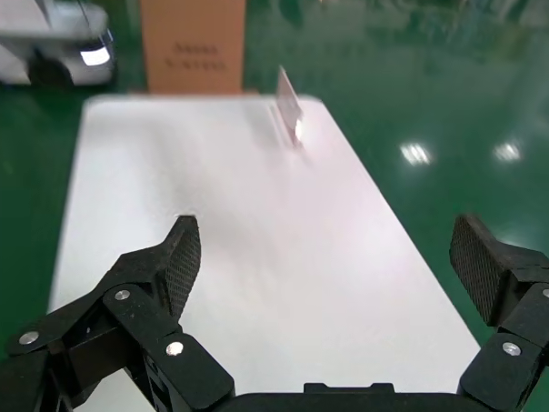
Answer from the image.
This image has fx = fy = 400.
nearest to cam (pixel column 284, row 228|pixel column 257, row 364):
Pixel column 257, row 364
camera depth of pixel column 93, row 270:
0.583 m
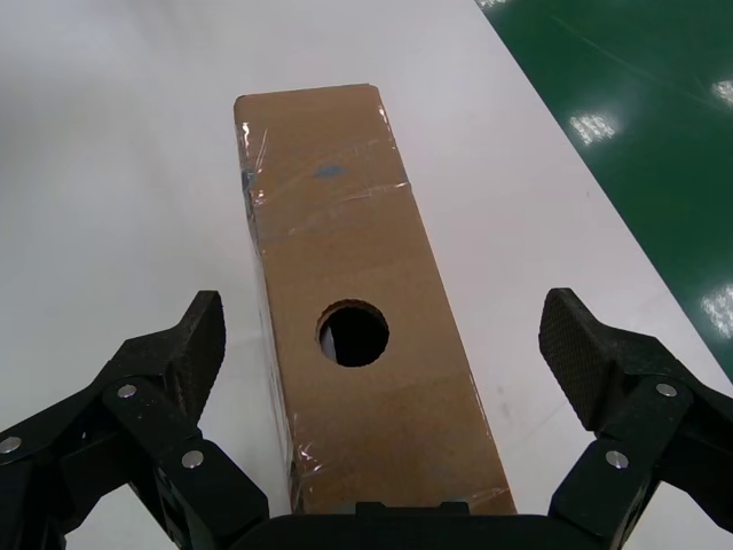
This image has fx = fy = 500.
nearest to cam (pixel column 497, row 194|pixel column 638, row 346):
Pixel column 638, row 346
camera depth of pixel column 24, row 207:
0.378 m
